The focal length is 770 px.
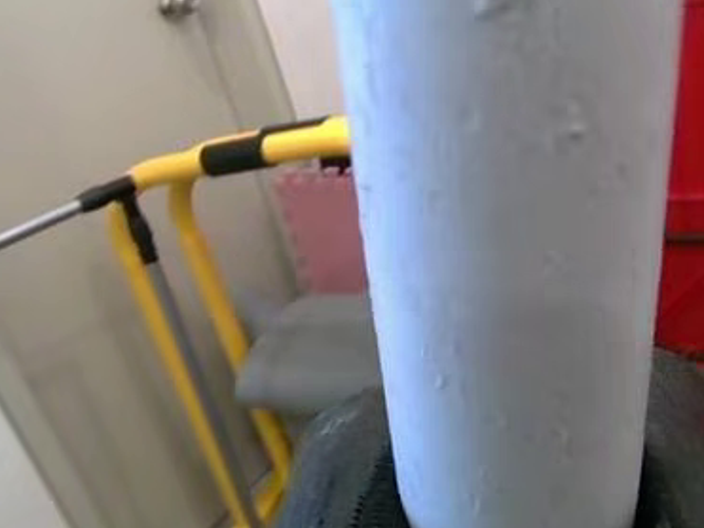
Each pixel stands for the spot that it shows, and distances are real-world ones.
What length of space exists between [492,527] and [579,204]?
28mm

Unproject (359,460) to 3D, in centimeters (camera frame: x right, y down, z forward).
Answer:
(0.1, 1.8, 7.2)

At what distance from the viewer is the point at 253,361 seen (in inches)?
49.19

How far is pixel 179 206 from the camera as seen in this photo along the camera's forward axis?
1171 mm

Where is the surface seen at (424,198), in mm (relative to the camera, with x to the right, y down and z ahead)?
(5, -5, 54)

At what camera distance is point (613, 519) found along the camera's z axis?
6.5 cm

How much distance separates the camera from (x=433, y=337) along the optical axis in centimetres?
5.8

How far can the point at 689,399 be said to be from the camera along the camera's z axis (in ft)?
0.245

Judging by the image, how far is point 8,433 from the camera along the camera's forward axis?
1.114 m

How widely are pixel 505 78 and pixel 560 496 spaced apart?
3.4 cm

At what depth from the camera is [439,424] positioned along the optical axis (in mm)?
61

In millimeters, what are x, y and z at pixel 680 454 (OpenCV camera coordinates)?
(30, 17, 68)

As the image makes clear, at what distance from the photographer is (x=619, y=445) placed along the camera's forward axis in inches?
2.43

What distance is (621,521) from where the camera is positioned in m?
0.066

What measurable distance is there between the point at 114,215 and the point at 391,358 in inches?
44.89
